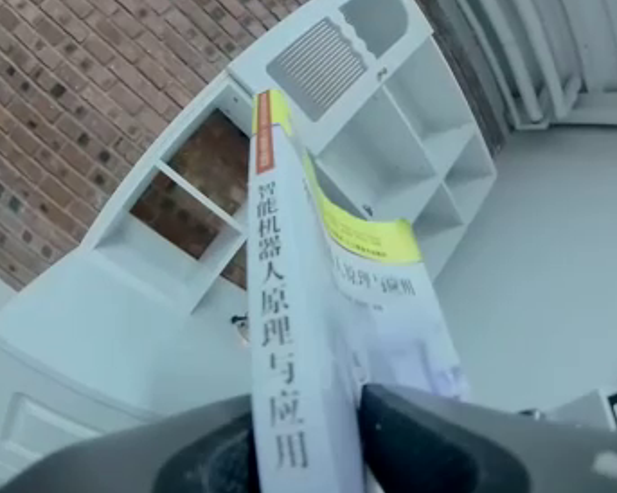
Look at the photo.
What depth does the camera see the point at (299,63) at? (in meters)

0.61

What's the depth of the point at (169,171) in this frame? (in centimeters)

56

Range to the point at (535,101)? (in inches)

44

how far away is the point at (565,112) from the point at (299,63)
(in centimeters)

147

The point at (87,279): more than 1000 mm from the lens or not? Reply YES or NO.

NO

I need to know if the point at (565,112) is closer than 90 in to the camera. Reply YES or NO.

YES

